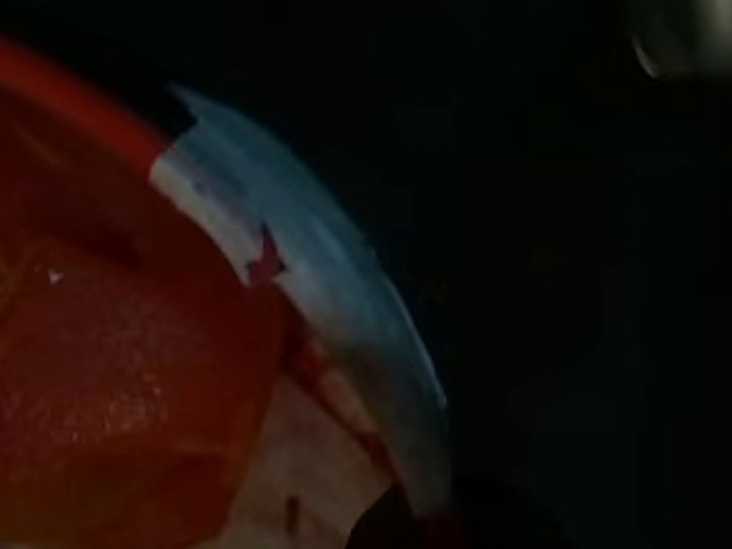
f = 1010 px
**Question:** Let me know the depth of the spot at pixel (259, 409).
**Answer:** About 12.7 centimetres.

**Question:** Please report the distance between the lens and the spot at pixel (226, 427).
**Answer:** About 13.0 centimetres.

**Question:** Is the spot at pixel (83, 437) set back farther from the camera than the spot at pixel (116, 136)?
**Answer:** Yep.

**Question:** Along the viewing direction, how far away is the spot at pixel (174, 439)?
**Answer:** About 13.1 centimetres.

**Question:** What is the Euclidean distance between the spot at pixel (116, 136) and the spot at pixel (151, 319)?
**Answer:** About 5.9 centimetres.

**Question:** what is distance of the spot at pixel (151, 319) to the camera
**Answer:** About 12.7 centimetres.

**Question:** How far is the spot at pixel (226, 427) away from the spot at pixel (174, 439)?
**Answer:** About 0.8 centimetres.

